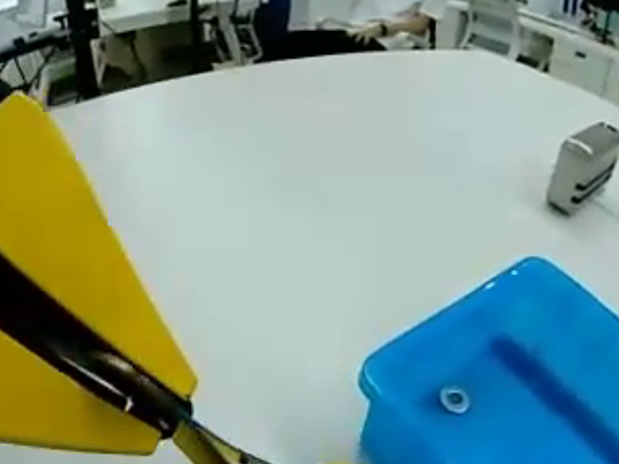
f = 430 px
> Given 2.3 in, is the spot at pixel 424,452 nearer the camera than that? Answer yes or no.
No.
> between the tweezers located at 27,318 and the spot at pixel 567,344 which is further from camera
Looks like the spot at pixel 567,344.
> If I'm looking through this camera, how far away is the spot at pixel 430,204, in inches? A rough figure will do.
Looks like 13 in.
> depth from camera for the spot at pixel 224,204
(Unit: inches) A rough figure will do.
Its depth is about 12 in.
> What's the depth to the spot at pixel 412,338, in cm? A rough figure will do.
Looks like 15 cm.
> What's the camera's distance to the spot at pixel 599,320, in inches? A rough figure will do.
6 in, roughly.
